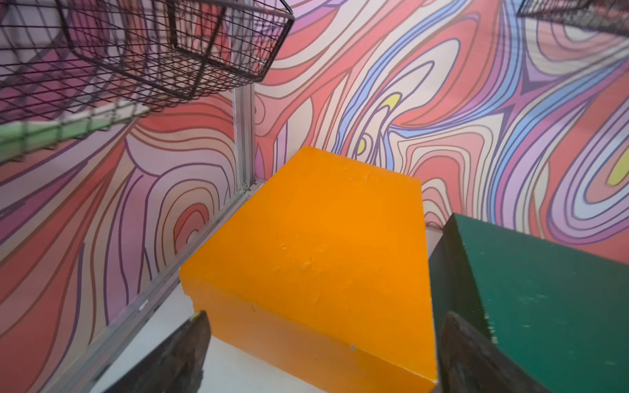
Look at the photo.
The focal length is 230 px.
1. Can you tell how far pixel 517,307 is from the camera?
24.5 centimeters
2. What's the distance from my viewpoint to pixel 292,175?
39.6 centimeters
3. 40 centimeters: is pixel 257,165 farther than that from the camera?
yes
4. From the camera, how far is pixel 539,346?
21.4 centimeters
